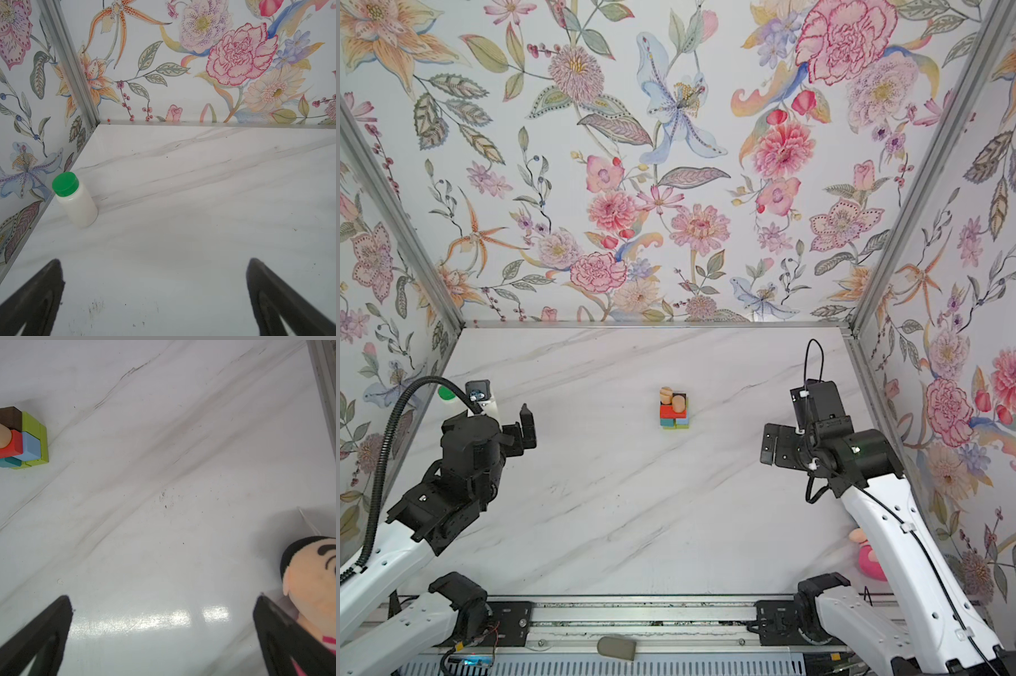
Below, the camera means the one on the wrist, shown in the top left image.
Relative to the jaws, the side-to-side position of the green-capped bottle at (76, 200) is 13.1 centimeters to the left.
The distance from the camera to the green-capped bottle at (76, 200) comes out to 32.0 centimeters.
